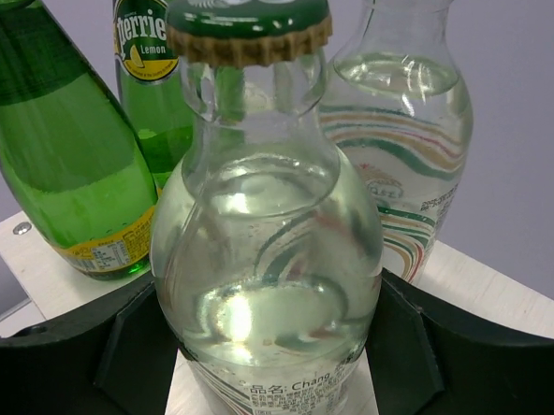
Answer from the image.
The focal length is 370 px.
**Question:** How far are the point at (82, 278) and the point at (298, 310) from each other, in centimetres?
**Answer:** 18.3cm

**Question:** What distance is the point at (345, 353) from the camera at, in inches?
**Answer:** 3.9in

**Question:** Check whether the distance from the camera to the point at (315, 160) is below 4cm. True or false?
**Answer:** false

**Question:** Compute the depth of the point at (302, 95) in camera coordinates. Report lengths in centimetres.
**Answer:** 8.1cm

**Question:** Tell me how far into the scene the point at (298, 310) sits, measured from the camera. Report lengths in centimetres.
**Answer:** 9.0cm

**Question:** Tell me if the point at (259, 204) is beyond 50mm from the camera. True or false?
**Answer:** true

